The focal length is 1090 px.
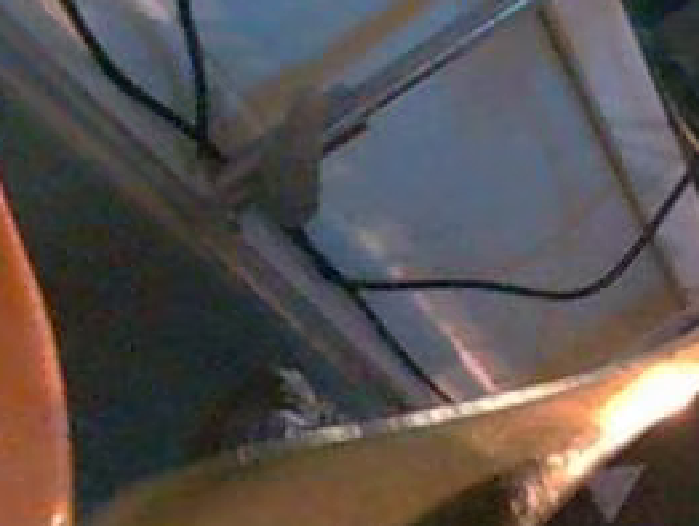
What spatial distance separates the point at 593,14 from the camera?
611 mm

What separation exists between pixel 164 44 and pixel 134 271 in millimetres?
115

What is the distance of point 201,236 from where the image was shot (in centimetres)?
53.2

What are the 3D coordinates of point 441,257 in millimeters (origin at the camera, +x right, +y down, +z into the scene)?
(63, -1, 731)

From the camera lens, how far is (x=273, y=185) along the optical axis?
53.2 cm

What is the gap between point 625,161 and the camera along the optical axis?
2.318 feet

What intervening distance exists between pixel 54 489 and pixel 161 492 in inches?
3.65

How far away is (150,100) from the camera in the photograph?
55.6 centimetres

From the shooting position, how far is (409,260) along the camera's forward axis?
722mm

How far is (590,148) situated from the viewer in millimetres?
698

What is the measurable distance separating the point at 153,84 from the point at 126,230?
0.090 meters

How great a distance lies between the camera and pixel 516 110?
0.657 metres

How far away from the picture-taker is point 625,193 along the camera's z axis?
29.02 inches

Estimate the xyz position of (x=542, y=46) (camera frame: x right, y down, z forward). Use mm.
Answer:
(113, -124, 630)

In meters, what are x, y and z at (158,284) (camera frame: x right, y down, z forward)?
(-0.091, 0.012, 0.532)
